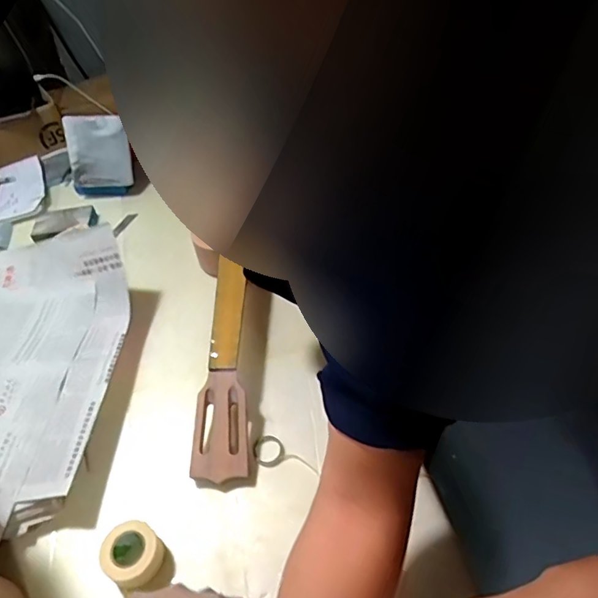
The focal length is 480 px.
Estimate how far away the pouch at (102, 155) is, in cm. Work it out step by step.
Opposite edges: (97, 115), (97, 195)
True size ≈ 15.0 cm
Size in pixels = 195 - 115 = 80 px
Depth = focal length * true size / size in pixels = 480 * 15.0 / 80 = 90.0 cm
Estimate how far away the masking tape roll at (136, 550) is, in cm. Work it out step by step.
Opposite edges: (154, 531), (108, 577)
True size ≈ 6.7 cm
Size in pixels = sqrt((154 - 108)^2 + (577 - 531)^2) = 65 px
Depth = focal length * true size / size in pixels = 480 * 6.7 / 65 = 49.5 cm
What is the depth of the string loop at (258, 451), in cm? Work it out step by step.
Opposite edges: (269, 435), (269, 467)
True size ≈ 3.9 cm
Size in pixels = 467 - 435 = 32 px
Depth = focal length * true size / size in pixels = 480 * 3.9 / 32 = 58.5 cm
